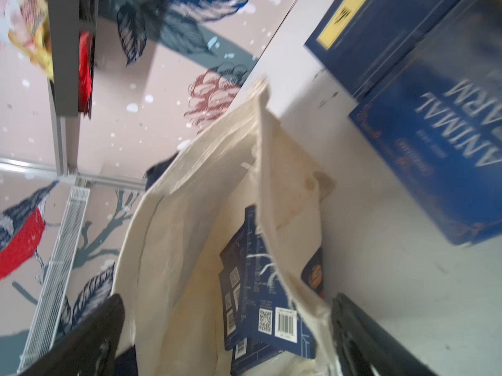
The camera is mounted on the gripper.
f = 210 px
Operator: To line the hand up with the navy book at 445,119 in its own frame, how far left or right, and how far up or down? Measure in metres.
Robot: 0.169 m right / 0.054 m up
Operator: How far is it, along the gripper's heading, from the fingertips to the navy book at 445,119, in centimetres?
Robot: 11.0 cm
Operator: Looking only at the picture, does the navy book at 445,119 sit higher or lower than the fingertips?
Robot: higher
